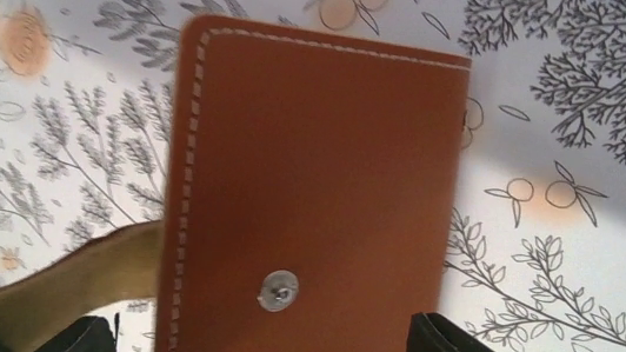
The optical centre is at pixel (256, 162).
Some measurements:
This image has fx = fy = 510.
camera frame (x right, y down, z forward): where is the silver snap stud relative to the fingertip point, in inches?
(0.1, -0.3, 0.4)
